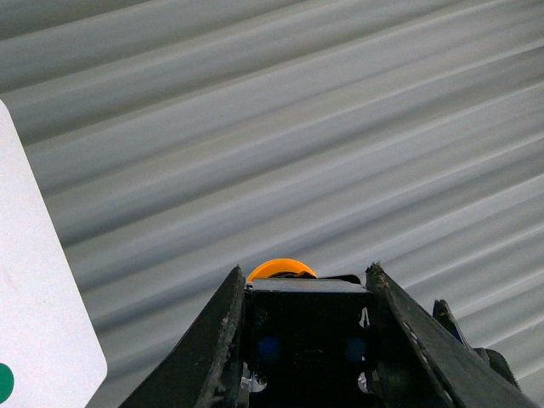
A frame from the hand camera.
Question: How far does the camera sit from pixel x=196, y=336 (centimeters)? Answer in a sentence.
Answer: As far as I can tell, pixel x=196, y=336 is 6.9 centimetres from the camera.

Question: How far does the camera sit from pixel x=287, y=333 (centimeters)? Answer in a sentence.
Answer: As far as I can tell, pixel x=287, y=333 is 8.6 centimetres from the camera.

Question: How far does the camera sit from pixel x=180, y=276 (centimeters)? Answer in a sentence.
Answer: As far as I can tell, pixel x=180, y=276 is 91.1 centimetres from the camera.

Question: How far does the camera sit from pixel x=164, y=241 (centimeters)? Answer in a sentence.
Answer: As far as I can tell, pixel x=164, y=241 is 90.9 centimetres from the camera.

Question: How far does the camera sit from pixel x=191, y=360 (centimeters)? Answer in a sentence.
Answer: As far as I can tell, pixel x=191, y=360 is 6.3 centimetres from the camera.

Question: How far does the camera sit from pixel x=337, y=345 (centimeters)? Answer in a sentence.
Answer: As far as I can tell, pixel x=337, y=345 is 8.6 centimetres from the camera.

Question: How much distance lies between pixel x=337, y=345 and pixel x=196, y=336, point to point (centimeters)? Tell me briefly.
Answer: Pixel x=337, y=345 and pixel x=196, y=336 are 3.7 centimetres apart.

